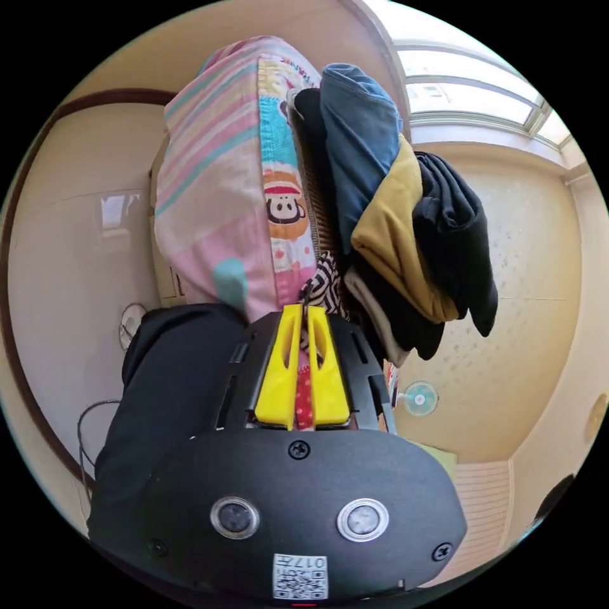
Which has the larger depth value, point [449, 369] or point [340, 186]? Answer: Point [449, 369].
Is it point [318, 207] or point [349, 259] that's farther from the camera? Answer: Point [349, 259].
Let me know the depth of point [439, 353]. Answer: Around 1.732m.
I want to know how far point [349, 259] is from point [340, 186]. Answer: Around 0.150m.
Estimate depth: point [405, 240]. Answer: Around 0.270m.
Depth reading at point [357, 215]? Answer: Around 0.303m.
